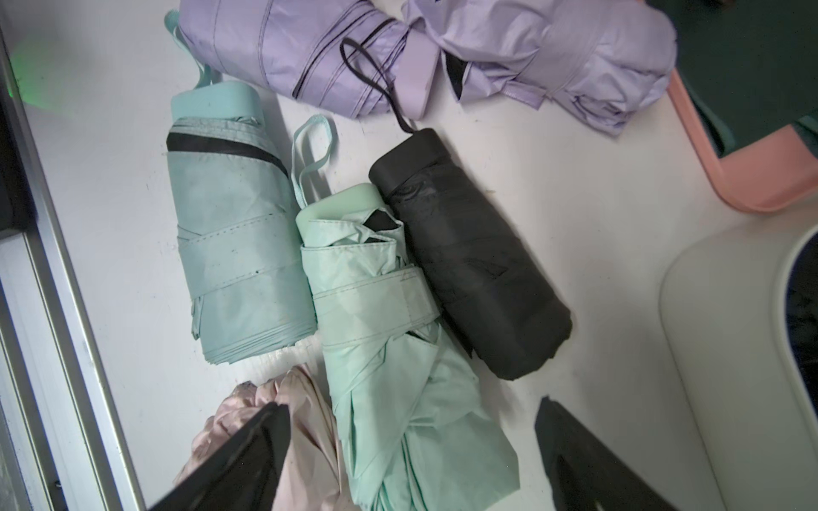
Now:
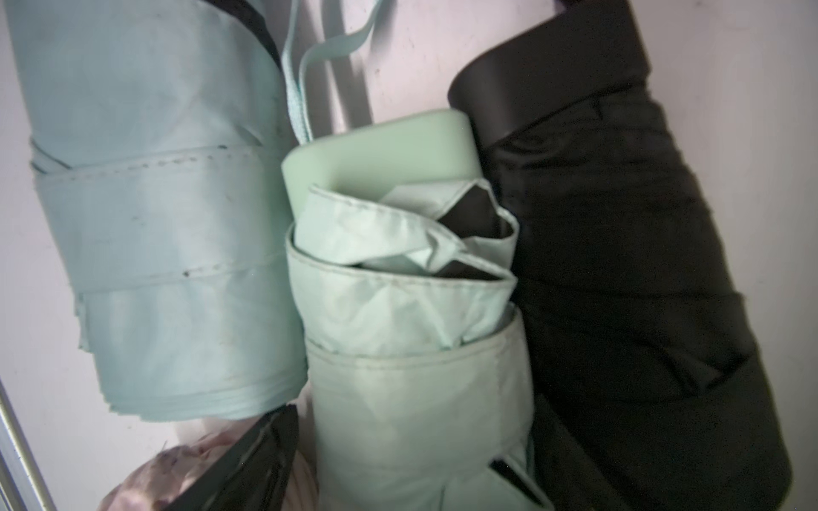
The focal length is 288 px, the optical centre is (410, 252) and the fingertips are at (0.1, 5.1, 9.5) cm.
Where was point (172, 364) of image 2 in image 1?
[251, 318]
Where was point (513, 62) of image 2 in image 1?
[391, 158]
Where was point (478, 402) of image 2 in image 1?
[394, 302]
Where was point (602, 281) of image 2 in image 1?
[447, 241]
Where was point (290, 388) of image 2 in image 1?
[310, 328]
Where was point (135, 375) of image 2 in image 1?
[230, 330]
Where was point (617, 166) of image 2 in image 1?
[441, 192]
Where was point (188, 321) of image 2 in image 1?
[258, 295]
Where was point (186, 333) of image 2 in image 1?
[257, 301]
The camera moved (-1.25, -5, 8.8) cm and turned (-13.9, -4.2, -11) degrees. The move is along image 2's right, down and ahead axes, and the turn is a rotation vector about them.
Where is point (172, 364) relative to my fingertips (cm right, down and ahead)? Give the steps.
Match in image 1: (251, 318)
Lens distortion: small
With the camera's turn undone = (251, 318) rotated by (13.9, 4.2, 11) degrees = (277, 218)
Disparity in y = 218 - 364 = -146 px
Pixels from centre = 218 - 252 = -34 px
Depth = (focal length * move down - pixels from centre * move ahead) / disparity = (288 * (-5) - (-34) * 8.8) / (-146) = (-1440 - (-299.2)) / (-146) = -1140.8 / (-146) = 7.8 cm
Right of the camera: about -6.5 cm
Down from the camera: about 2.8 cm
Offset = (right, down, depth) - fingertips = (-6.5, 2.8, 7.8) - (0.1, 5.1, 9.5) = (-6.6, -2.3, -1.7) cm
If I closed now, would that point be between the fingertips? no
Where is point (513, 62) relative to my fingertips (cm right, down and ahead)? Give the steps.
Match in image 1: (391, 158)
Lens distortion: small
With the camera's turn undone = (391, 158) rotated by (13.9, 4.2, 11) degrees = (439, 72)
Disparity in x = 439 - 513 = -74 px
Pixels from centre = 439 - 410 = 29 px
Depth = (focal length * move right - pixels from centre * move ahead) / disparity = (288 * (-1.25) - 29 * 8.8) / (-74) = (-360 - 255.2) / (-74) = -615.2 / (-74) = 8.3 cm
Right of the camera: about 3.0 cm
Down from the camera: about -5.1 cm
Offset = (right, down, depth) - fingertips = (3.0, -5.1, 8.3) - (0.1, 5.1, 9.5) = (2.9, -10.2, -1.2) cm
If I closed now, would that point be between the fingertips? no
